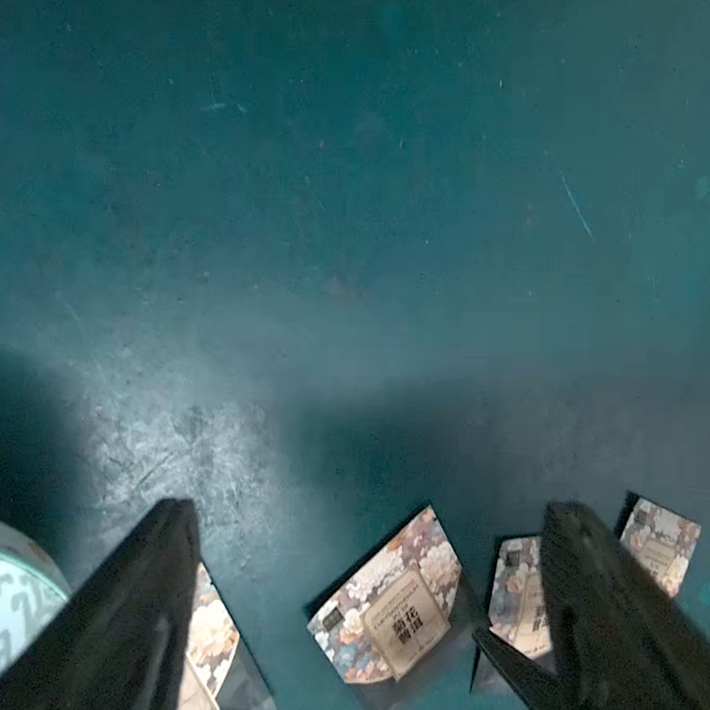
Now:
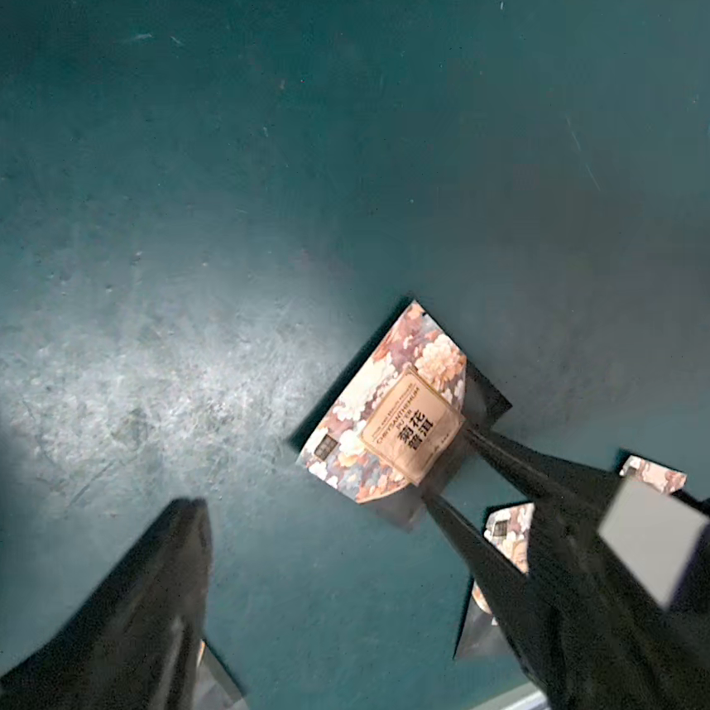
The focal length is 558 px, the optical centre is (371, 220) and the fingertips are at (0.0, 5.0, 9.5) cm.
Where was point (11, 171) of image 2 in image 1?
[115, 204]
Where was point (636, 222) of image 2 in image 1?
[633, 272]
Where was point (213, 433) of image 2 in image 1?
[255, 435]
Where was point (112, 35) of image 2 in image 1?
[196, 104]
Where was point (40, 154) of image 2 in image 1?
[137, 191]
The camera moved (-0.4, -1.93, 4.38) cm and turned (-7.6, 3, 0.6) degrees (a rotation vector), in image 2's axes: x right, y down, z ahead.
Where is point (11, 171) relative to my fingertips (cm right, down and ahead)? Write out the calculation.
In image 1: (115, 204)
Lens distortion: small
With the camera's turn undone = (115, 204) rotated by (7.6, -3, -0.6) degrees = (75, 131)
Disparity in x = 75 - 11 = 64 px
Pixels from centre = 75 - 371 = -296 px
Depth = (focal length * move right - pixels from centre * move ahead) / disparity = (558 * (-0.4) - (-296) * 4.38) / 64 = (-223.2 - (-1296.48)) / 64 = 1073.28 / 64 = 16.8 cm
Right of the camera = (x - centre x) * depth / focal length = (11 - 371) * 16.8 / 558 = -10.8 cm
Down from the camera = (y - centre y) * depth / focal length = (171 - 220) * 16.8 / 558 = -1.5 cm
Offset = (right, down, depth) - fingertips = (-10.8, -1.5, 16.8) - (0.0, 5.0, 9.5) = (-10.8, -6.5, 7.3) cm
Between the fingers? no
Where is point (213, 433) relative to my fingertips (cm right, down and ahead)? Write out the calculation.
In image 1: (255, 435)
Lens distortion: small
With the camera's turn undone = (255, 435) rotated by (7.6, -3, -0.6) degrees = (231, 357)
Disparity in y = 357 - 433 = -76 px
Pixels from centre = 357 - 220 = 137 px
Depth = (focal length * move down - pixels from centre * move ahead) / disparity = (558 * (-1.93) - 137 * 4.38) / (-76) = (-1076.94 - 600.06) / (-76) = -1677 / (-76) = 22.1 cm
Right of the camera: about -6.3 cm
Down from the camera: about 7.9 cm
Offset = (right, down, depth) - fingertips = (-6.3, 7.9, 22.1) - (0.0, 5.0, 9.5) = (-6.3, 2.9, 12.6) cm
Between the fingers? no
